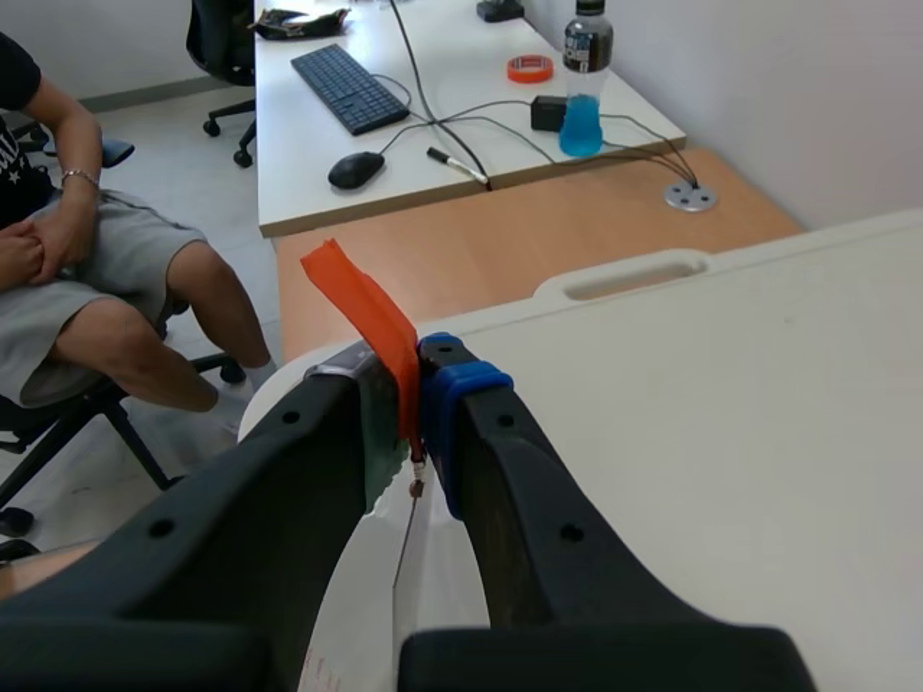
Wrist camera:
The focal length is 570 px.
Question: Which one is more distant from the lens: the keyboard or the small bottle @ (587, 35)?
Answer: The keyboard

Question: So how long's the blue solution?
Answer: About 8.9 cm

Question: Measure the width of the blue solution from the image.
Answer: About 5.7 cm

